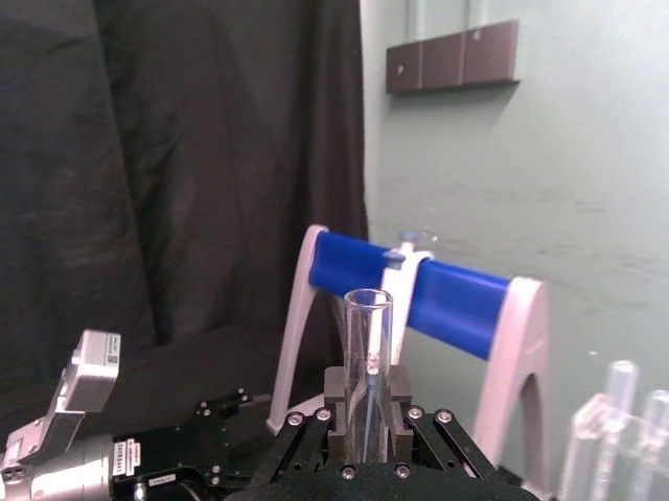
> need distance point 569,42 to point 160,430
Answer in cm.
72.3
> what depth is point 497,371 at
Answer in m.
0.323
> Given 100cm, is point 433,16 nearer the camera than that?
Yep
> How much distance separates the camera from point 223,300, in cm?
81.8
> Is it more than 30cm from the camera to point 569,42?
Yep
